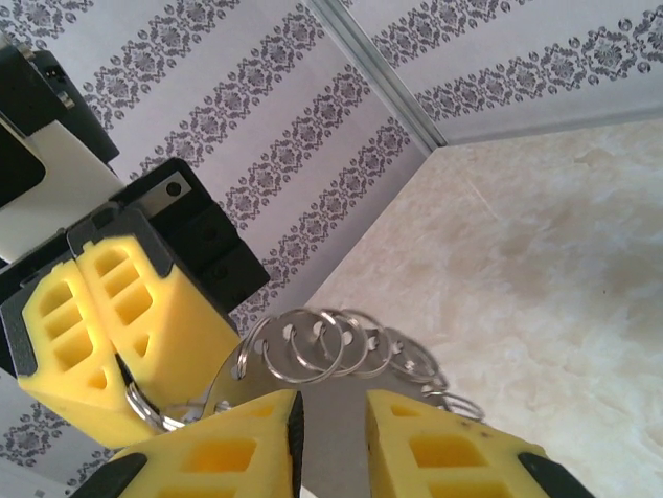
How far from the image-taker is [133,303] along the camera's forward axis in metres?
0.12

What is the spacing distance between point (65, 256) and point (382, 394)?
0.402 feet

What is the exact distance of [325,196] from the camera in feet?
2.66

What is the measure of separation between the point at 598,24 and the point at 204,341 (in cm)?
55.9

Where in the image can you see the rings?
(320, 344)

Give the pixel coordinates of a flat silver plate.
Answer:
[341, 428]

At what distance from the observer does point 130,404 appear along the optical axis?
0.321 feet

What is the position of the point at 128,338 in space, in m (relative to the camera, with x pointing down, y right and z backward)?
(0.024, -0.054, -0.108)

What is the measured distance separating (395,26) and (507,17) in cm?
21.2

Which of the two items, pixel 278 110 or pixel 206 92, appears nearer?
pixel 206 92

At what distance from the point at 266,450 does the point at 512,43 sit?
0.64m

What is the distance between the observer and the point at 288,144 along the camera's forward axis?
2.529 ft

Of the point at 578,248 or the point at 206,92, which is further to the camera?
the point at 206,92

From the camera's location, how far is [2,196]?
0.443ft

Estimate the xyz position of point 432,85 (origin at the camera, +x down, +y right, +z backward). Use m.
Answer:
(-0.297, 0.183, -0.748)

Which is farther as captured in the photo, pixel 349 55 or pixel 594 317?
pixel 349 55

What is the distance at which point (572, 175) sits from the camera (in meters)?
0.49

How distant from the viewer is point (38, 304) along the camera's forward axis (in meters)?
0.12

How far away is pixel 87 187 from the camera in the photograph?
0.15 meters
